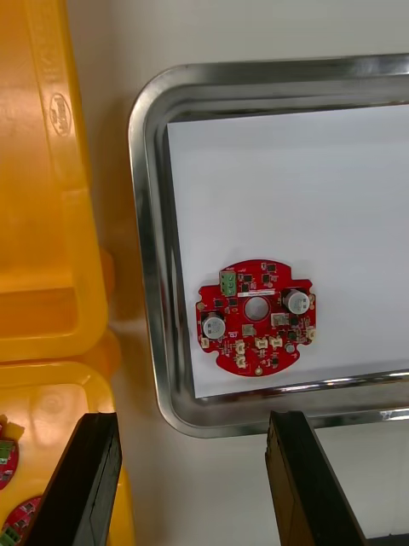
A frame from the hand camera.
> What's the minimum gripper opening that fits around the circuit board at (251, 317)?
3.6 inches.
> The metal tray — depth?
7.7 inches.
> How wide is the green connector at (227, 281), for grasping purposes?
0.5 inches.
> How long do you think the green connector at (227, 281) is?
0.7 inches.
